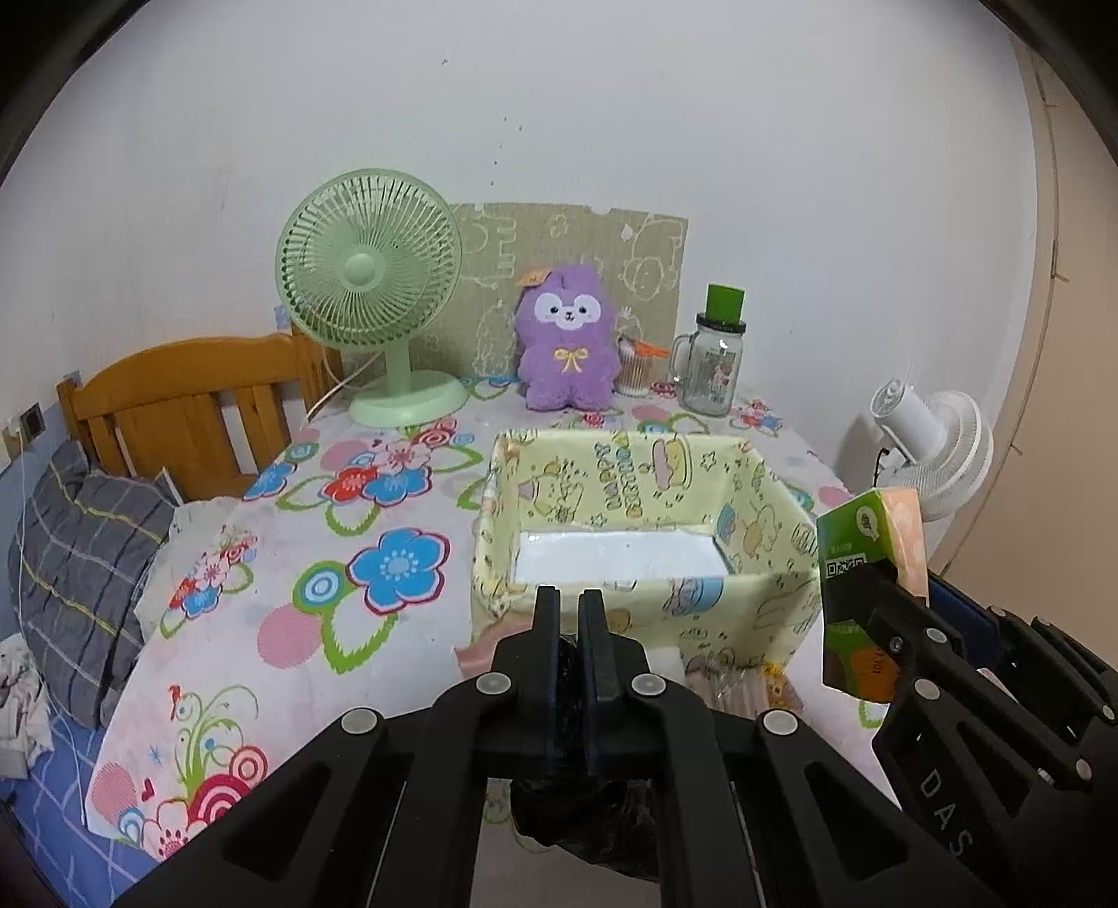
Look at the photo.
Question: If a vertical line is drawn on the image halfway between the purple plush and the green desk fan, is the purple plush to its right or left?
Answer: Right

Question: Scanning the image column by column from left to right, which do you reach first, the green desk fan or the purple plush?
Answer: The green desk fan

